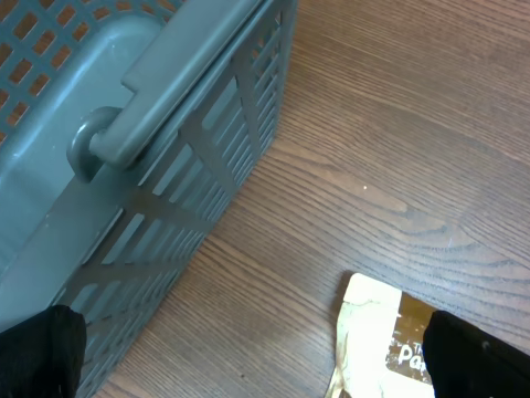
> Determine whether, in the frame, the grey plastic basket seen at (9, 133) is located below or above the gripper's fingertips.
above
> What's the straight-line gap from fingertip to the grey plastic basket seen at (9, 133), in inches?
15 inches
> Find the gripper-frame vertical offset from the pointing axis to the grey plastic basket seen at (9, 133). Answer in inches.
1 inch down
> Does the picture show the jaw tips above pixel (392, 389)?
yes
